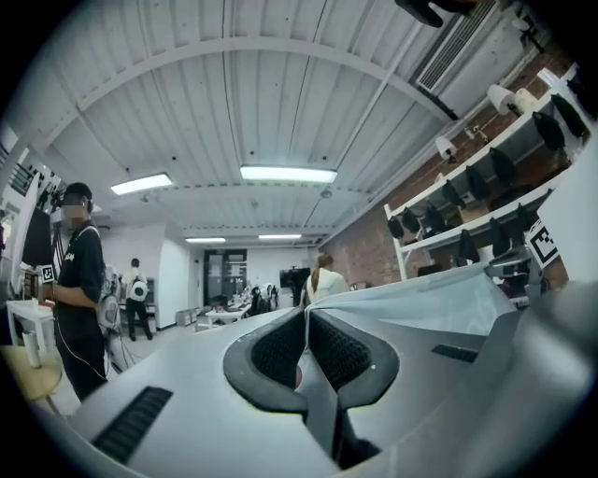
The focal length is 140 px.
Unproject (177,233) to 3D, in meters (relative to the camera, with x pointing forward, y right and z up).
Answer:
(3.347, -3.673, 0.119)

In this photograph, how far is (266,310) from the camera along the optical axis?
7.862ft

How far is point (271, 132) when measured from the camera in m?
1.403

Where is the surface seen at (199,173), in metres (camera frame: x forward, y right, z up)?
(1.778, -1.599, 1.000)

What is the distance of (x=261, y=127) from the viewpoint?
52.17 inches

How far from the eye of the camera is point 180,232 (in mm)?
3443

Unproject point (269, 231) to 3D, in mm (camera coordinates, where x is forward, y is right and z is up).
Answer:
(4071, -990, 201)

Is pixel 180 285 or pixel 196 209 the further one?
pixel 180 285

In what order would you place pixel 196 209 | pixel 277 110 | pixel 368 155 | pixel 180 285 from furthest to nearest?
pixel 180 285 → pixel 196 209 → pixel 368 155 → pixel 277 110

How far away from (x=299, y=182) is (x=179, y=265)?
13.586 feet

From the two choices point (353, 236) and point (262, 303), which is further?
point (353, 236)

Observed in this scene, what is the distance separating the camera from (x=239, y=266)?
4.406 metres

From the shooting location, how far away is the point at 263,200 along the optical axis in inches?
108.71

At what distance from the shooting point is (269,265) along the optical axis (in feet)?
14.827

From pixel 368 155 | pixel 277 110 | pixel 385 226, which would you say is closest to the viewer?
pixel 277 110

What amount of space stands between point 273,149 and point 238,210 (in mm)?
1834

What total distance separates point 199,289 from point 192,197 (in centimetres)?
379.5

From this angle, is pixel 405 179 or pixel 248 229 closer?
pixel 405 179

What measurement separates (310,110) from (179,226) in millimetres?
4352

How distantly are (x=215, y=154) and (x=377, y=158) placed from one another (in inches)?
92.35

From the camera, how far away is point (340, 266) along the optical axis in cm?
394.2

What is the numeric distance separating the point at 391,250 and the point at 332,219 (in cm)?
207.7

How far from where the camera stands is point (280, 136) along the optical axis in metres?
1.478
